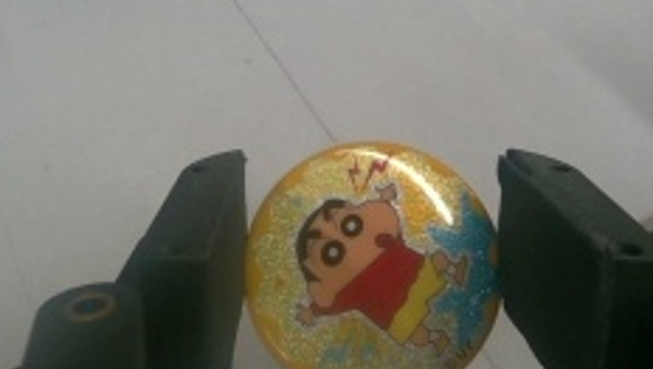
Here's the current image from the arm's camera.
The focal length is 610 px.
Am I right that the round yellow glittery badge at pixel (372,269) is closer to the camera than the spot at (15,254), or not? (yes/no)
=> Yes.
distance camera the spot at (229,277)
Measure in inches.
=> Roughly 3.2 inches.
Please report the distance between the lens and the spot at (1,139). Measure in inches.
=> Looks like 7.2 inches.
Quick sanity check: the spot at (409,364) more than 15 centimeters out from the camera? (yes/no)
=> No.
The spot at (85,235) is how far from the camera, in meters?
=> About 0.167 meters from the camera.
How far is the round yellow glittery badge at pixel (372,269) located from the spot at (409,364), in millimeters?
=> It comes to 14 millimeters.
